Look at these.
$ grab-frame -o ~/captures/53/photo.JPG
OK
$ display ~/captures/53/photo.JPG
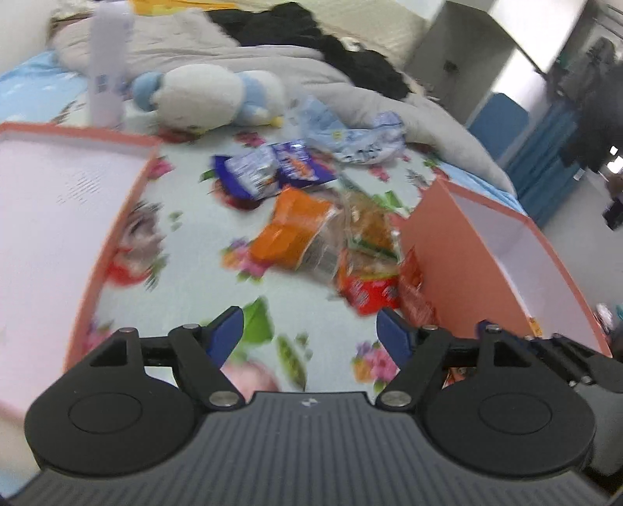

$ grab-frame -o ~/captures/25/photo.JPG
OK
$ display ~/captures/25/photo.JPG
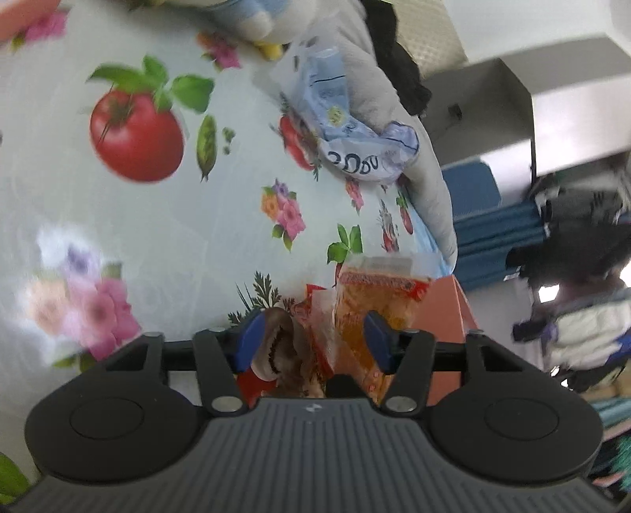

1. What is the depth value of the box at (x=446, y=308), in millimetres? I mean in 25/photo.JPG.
~231 millimeters
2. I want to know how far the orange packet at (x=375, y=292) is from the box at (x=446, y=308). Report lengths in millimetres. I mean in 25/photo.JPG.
~93 millimeters
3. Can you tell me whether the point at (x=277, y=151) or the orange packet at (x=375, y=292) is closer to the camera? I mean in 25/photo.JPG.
The orange packet at (x=375, y=292)
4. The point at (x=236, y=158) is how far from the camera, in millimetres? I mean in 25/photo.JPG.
~215 millimeters
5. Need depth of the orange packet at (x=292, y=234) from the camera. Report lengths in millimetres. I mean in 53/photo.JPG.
~302 millimeters
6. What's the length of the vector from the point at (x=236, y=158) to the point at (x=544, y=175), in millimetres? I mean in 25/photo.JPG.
~2323 millimeters
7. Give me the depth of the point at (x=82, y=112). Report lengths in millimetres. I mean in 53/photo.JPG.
~349 millimeters
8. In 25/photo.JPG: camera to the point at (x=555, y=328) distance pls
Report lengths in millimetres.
~923 millimeters
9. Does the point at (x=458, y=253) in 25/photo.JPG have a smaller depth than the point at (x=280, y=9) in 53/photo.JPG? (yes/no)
No
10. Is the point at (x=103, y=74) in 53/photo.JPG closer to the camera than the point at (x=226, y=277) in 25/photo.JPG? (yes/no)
No
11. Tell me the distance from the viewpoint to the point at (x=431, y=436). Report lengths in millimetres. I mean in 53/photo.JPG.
~46 millimeters
